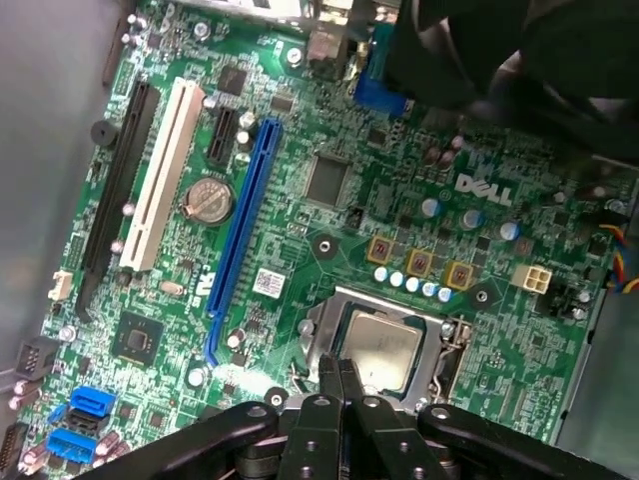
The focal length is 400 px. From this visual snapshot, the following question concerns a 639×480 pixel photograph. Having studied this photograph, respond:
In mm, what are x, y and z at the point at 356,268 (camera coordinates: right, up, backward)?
(18, -10, -184)

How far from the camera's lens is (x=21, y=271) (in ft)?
0.609

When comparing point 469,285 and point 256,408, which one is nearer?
point 256,408

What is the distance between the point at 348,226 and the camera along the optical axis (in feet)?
0.593

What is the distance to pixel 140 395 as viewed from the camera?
0.190 meters

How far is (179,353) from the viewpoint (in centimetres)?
18.8

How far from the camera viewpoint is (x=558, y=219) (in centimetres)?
17.7

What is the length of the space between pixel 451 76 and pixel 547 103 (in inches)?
1.31

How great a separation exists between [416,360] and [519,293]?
2.22 inches

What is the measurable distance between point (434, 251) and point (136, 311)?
144 millimetres

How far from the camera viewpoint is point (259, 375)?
0.613ft

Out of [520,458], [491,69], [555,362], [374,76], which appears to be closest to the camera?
[520,458]

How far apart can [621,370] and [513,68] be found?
0.464 ft

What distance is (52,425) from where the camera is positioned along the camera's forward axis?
192 millimetres

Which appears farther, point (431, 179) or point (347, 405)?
point (431, 179)

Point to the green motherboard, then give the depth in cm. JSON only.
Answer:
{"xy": [300, 201], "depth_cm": 18.5}

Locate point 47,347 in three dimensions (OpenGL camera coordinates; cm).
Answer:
(-12.7, -4.7, -18.4)

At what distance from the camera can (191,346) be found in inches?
7.41
